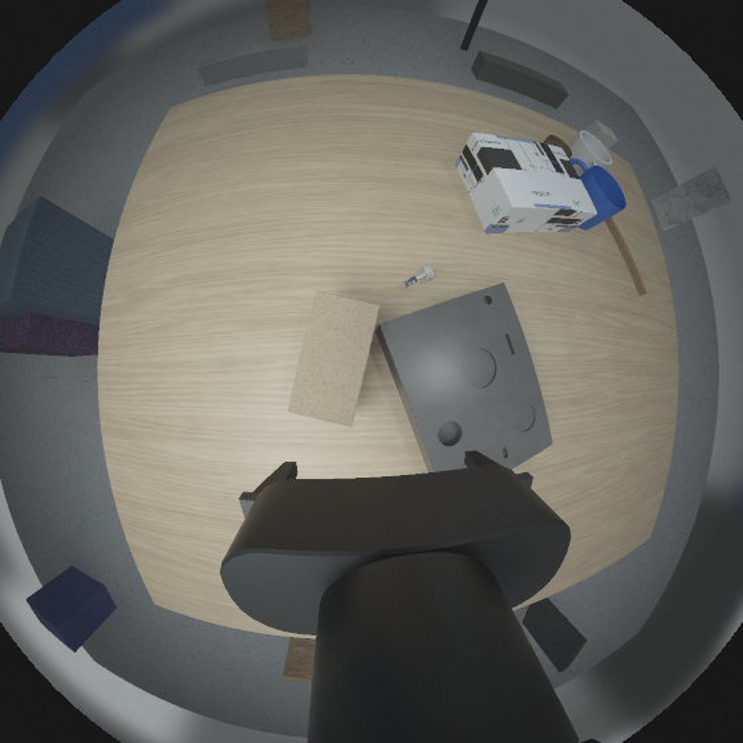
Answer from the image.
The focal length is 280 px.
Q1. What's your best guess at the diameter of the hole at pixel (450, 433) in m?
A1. 0.027

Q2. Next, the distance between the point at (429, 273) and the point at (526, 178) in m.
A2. 0.189

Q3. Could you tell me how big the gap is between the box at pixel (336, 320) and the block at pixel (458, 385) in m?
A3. 0.005

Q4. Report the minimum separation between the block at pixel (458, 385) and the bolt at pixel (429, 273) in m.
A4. 0.033

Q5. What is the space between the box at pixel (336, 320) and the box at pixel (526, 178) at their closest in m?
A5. 0.200

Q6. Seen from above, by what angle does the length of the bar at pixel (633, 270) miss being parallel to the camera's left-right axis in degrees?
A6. 62

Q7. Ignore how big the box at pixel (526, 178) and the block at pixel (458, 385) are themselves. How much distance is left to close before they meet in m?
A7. 0.086

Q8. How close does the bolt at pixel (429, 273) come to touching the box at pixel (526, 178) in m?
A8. 0.111

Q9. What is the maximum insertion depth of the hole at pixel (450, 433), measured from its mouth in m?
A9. 0.015

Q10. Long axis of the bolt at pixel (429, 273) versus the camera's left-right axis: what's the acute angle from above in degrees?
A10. 30

